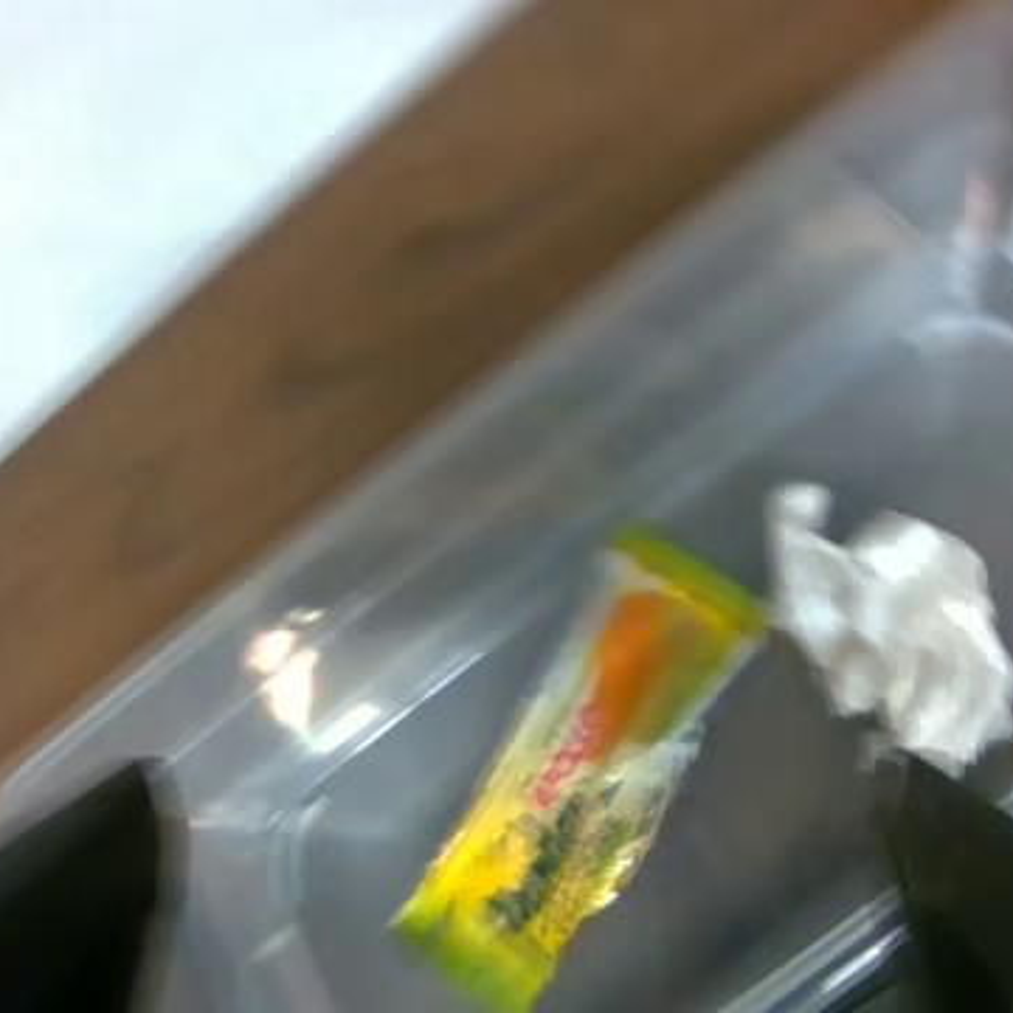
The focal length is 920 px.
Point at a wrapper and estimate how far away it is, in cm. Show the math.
Pixel: (536, 862)
Endpoints: (510, 735), (659, 820)
Size in pixels = √((659 − 510)² + (820 − 735)²) = 172 px
True size ≈ 4.6 cm
Depth = focal length × true size / size in pixels = 920 × 4.6 / 172 = 24.6 cm
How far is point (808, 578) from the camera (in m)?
0.218
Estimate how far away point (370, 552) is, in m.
0.230
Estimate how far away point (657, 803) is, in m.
0.247
